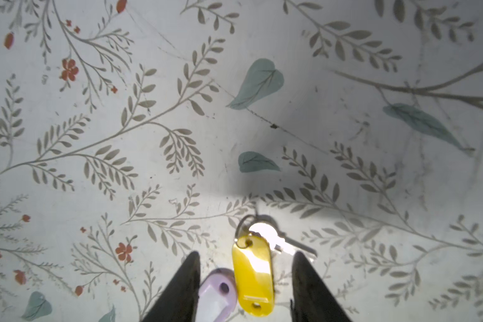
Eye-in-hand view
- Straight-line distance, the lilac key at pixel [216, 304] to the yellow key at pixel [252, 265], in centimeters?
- 3.4 centimeters.
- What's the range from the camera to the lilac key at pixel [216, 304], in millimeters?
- 126 millimeters.
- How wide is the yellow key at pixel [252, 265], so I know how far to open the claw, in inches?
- 0.9 inches.
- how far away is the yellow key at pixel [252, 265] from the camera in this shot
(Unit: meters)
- 0.119 meters.
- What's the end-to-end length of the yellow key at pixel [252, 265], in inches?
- 1.8 inches.
